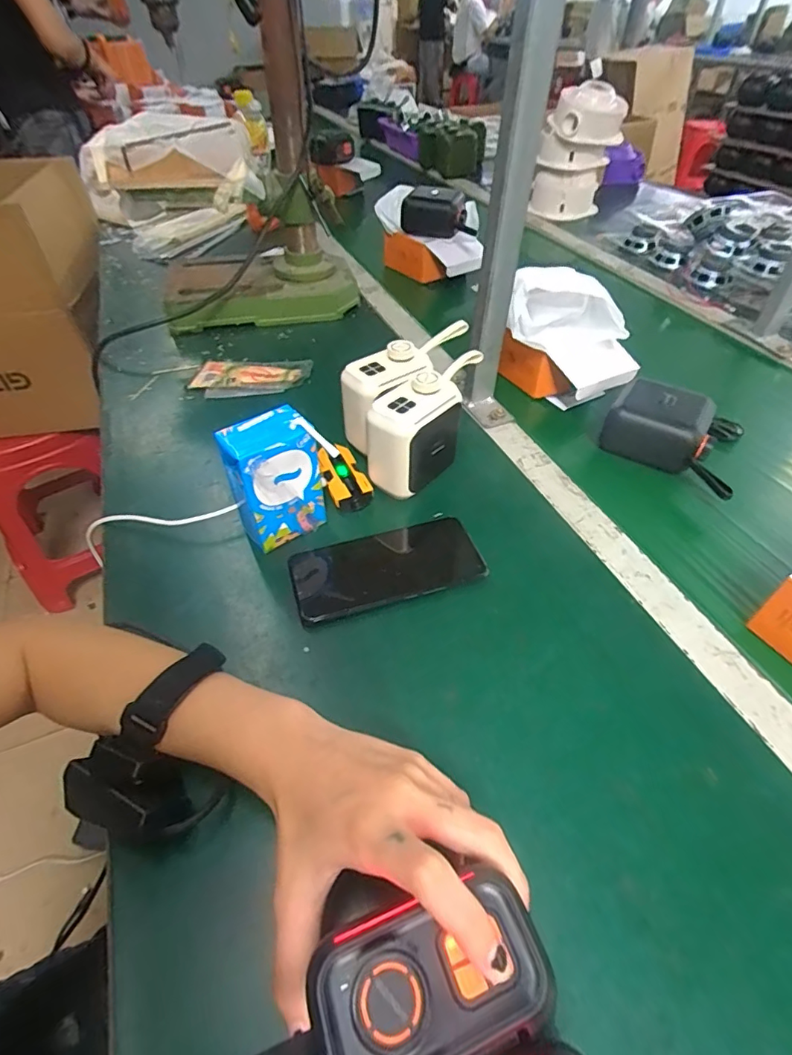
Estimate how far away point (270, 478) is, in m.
0.400
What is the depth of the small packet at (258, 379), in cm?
63.4
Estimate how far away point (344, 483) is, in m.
0.472
